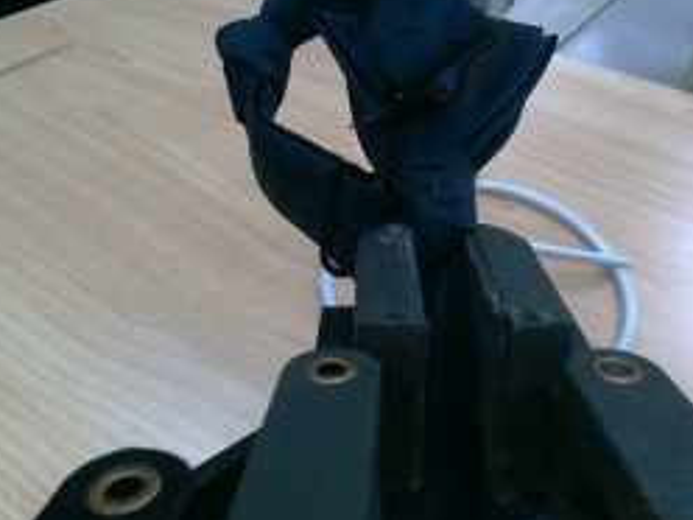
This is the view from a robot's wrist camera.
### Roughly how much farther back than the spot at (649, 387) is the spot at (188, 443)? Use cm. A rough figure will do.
~15 centimetres

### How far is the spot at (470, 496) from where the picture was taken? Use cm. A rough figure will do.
~9 centimetres

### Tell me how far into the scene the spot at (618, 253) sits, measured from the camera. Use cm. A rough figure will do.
~28 centimetres

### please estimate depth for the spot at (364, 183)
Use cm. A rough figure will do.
~11 centimetres

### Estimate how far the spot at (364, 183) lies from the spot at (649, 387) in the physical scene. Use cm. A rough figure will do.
~6 centimetres

